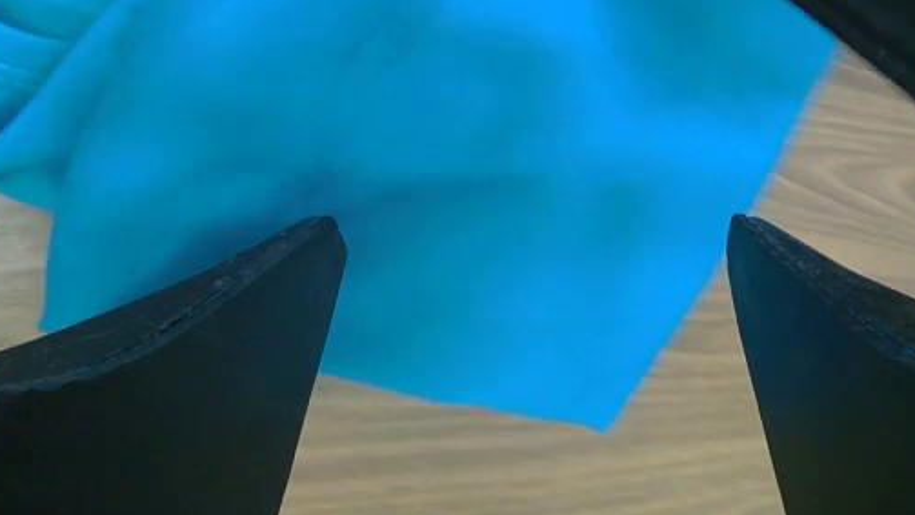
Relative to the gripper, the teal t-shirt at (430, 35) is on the left.
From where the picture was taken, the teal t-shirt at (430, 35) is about 18 centimeters away.
